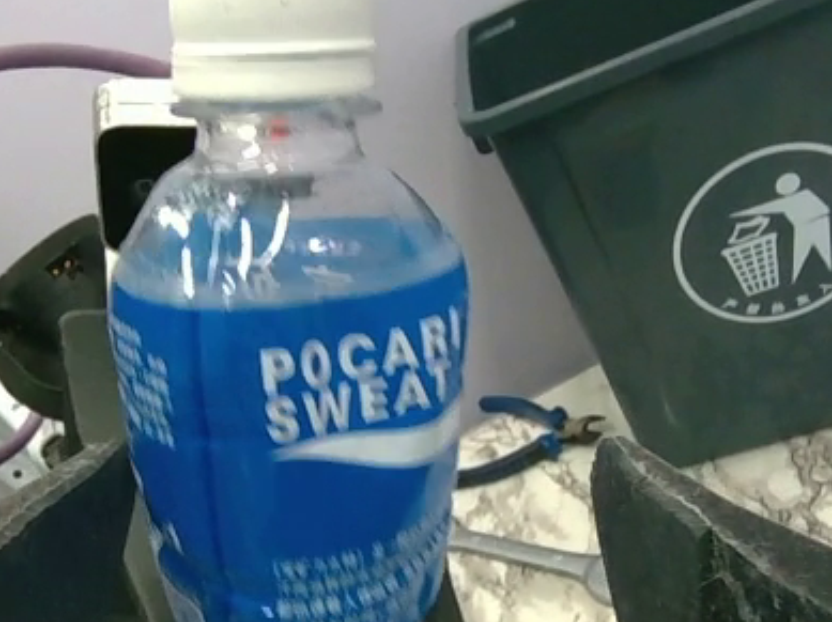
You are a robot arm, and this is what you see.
Prompt: Looking at the image, is the white cap at (270, 11) to the left or to the right of the gripper's fingertips?
Response: left

Prompt: Which way, left or right, should the bin at (736, 118) be dragged across the image to reach the white cap at (270, 11)?
Response: left

Prompt: In the picture, would the bottle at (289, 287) be moved right or left to get to the bin at (736, 118)?
Response: right

Prompt: do the fingertips overshoot the bin at (736, 118) when the gripper goes 0.5 metres forward?
Response: yes

Prompt: Measured from the camera, is the bin at (736, 118) farther or closer than the bottle?
Response: farther

Prompt: Answer down or up: on screen, which way is the white cap at (270, 11) from the bottle?
Response: up

